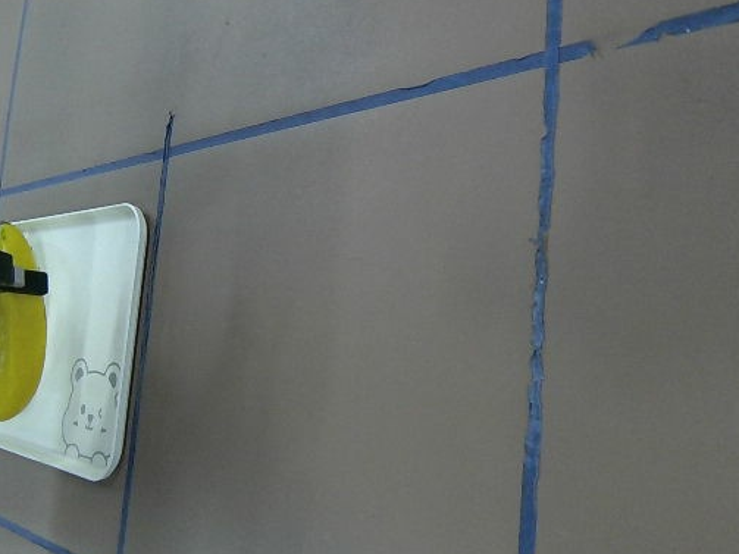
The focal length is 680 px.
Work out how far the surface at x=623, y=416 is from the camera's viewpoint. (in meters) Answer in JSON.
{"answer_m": 0.342}
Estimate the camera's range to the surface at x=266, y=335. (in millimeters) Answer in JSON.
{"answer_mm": 529}
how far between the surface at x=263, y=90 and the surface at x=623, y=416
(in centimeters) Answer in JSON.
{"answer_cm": 39.1}
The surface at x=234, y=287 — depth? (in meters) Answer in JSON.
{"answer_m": 0.564}
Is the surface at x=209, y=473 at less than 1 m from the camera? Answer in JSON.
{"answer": true}
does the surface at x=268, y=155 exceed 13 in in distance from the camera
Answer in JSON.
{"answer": true}
